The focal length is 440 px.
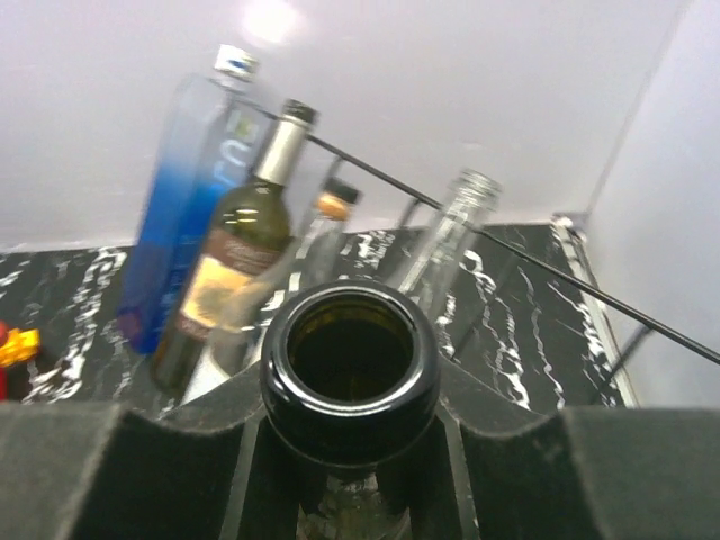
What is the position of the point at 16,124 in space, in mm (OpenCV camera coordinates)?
(-375, -163, 474)

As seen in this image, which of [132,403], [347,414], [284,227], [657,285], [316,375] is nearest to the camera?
[347,414]

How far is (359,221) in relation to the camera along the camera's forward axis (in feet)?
1.92

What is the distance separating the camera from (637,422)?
33 mm

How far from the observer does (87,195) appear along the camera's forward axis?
548 mm

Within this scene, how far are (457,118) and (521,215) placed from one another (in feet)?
0.57

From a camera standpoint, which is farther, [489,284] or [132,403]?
[489,284]

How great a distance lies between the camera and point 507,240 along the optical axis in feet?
1.84

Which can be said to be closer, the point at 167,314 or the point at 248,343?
the point at 248,343

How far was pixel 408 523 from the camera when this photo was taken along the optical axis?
106mm

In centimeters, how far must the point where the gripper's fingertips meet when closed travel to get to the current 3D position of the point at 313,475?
6.9

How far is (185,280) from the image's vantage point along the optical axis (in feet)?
1.43

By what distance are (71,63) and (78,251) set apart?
264 millimetres

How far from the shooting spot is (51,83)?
441 millimetres

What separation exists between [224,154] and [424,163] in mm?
236

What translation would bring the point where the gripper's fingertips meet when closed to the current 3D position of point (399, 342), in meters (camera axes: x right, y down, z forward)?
(0.009, -0.006, -0.060)

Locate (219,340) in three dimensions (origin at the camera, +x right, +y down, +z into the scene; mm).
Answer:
(-116, 54, 363)

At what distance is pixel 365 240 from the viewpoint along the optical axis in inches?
22.76

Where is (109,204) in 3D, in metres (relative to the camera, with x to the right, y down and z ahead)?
(-0.321, -0.090, 0.559)

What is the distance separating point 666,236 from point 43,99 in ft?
2.08

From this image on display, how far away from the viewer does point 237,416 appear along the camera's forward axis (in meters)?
0.07

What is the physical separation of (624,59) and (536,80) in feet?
0.27

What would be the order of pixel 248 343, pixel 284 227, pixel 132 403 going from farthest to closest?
pixel 132 403 > pixel 284 227 > pixel 248 343

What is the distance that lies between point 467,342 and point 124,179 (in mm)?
448

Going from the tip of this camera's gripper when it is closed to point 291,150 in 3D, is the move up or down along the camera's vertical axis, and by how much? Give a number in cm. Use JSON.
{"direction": "up", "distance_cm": 12.5}

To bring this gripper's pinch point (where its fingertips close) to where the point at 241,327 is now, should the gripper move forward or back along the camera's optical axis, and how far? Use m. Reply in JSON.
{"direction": "forward", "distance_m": 0.217}

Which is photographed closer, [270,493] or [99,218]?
[270,493]
